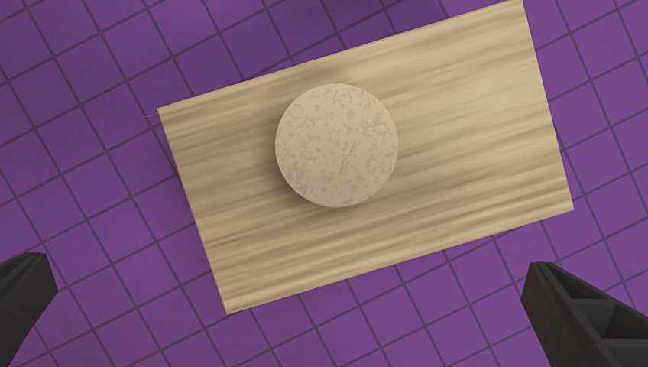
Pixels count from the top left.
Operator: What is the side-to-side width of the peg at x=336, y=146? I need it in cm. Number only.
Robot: 3.3
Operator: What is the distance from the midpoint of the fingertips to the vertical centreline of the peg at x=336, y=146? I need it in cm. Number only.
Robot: 3.1
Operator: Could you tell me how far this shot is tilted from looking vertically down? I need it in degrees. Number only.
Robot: 6
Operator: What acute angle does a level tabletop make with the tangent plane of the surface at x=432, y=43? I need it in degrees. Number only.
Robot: 0
